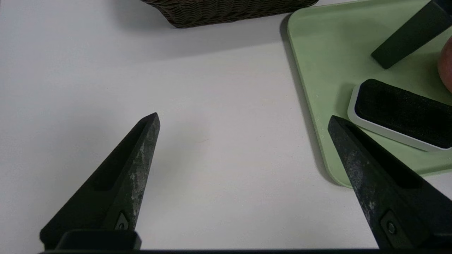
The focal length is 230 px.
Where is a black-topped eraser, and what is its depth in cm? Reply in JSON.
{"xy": [396, 113], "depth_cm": 27.7}
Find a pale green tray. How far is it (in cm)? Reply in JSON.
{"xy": [338, 32], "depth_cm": 34.6}
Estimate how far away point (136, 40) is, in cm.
34.2
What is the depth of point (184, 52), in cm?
33.7
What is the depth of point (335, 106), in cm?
31.4
